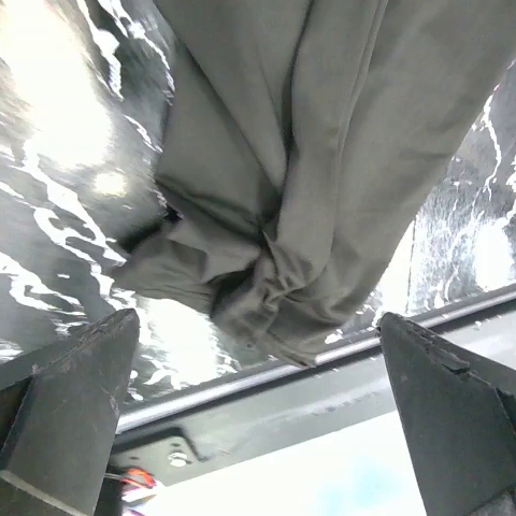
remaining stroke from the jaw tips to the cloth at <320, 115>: 4.8 inches
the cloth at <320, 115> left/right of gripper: Right
